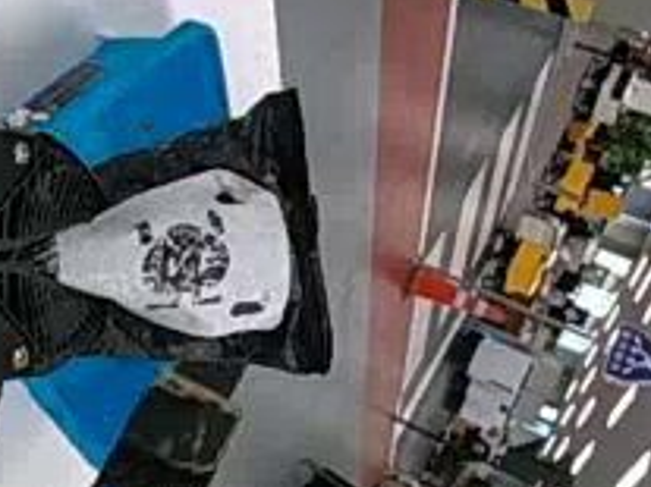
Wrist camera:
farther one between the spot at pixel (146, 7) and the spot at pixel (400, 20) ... the spot at pixel (400, 20)
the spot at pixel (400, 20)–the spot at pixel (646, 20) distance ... 1.11m
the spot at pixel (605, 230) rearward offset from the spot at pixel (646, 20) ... 7.22m
